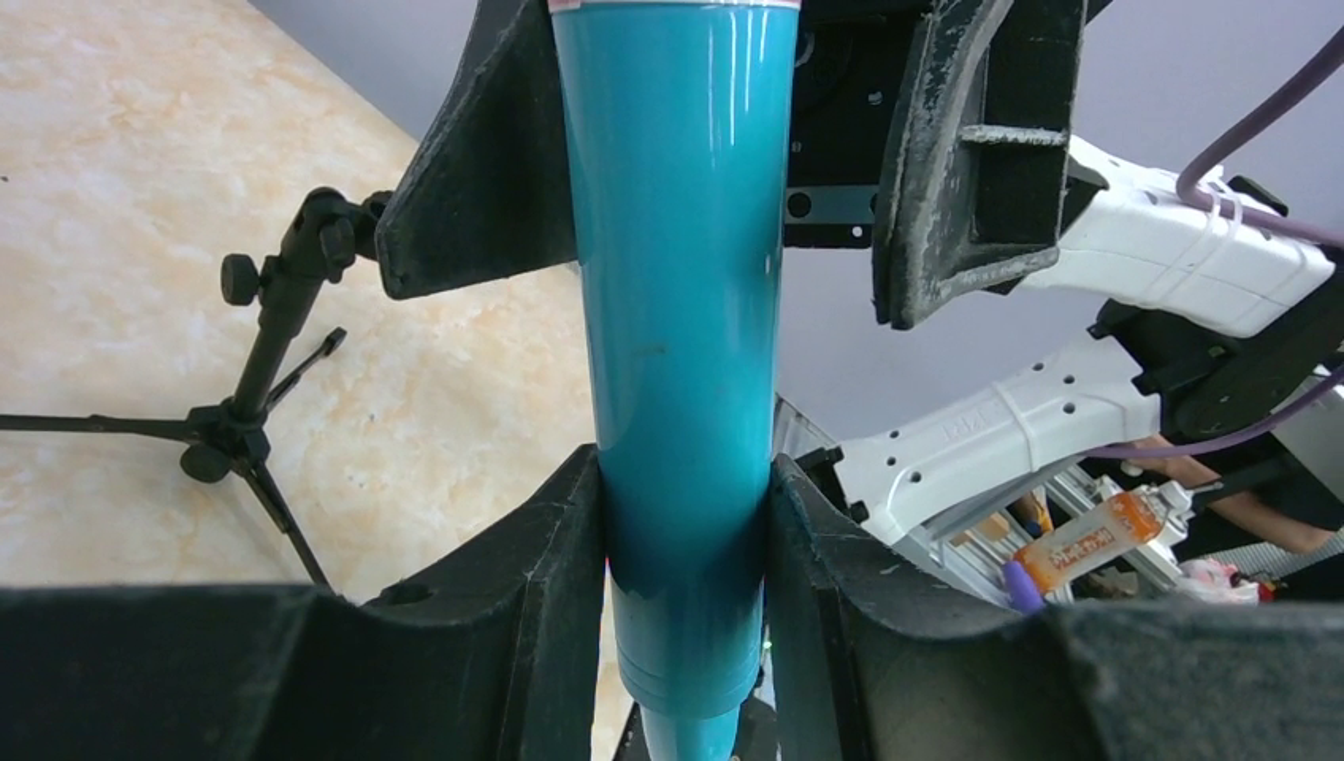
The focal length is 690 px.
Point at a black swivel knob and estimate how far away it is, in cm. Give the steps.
Pixel: (240, 281)
Endpoints: (240, 254), (240, 305)
Apparent span = 305 - 254 = 51 px
Actual span ~ 2.1 cm
Depth = focal length * actual span / apparent span = 690 * 2.1 / 51 = 28.4 cm
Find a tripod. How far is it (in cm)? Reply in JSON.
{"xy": [221, 432], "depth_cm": 35.2}
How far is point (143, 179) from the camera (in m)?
0.465
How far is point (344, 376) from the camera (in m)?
0.467
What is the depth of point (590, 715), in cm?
12.1
